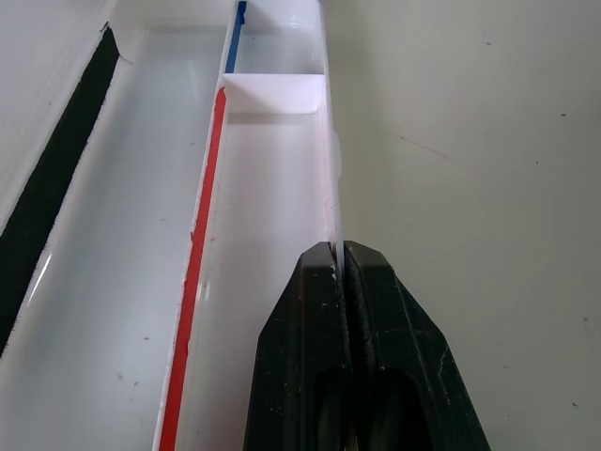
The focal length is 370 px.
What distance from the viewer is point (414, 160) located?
0.130 meters

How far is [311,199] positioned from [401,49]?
9.3 centimetres

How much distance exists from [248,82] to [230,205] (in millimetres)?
44

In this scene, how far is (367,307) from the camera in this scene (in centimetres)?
6.8

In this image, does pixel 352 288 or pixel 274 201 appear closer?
pixel 352 288

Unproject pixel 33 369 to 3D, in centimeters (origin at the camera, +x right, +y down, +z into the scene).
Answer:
(-6.5, 3.5, 9.0)

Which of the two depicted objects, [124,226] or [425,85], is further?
[425,85]

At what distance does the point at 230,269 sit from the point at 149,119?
0.232 feet

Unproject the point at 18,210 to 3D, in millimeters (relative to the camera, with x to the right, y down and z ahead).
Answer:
(-80, -4, 105)

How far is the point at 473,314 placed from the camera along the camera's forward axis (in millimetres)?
99

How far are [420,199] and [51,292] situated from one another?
0.112m

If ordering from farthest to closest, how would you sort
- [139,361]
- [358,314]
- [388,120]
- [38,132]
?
[388,120]
[38,132]
[139,361]
[358,314]

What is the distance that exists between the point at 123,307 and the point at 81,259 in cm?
2.0

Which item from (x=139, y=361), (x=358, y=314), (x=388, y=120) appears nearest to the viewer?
(x=358, y=314)

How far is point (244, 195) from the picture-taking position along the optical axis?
0.393 ft

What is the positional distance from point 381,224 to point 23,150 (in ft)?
0.357

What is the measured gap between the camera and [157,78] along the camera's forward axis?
148 mm

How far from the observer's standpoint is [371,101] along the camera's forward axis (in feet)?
0.480

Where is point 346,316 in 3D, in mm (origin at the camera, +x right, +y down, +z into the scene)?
(10, 18, 75)

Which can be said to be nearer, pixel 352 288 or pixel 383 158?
pixel 352 288

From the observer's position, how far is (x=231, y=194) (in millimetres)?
120

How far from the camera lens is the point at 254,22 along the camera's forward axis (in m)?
0.165

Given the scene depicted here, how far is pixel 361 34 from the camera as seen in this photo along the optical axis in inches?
6.72
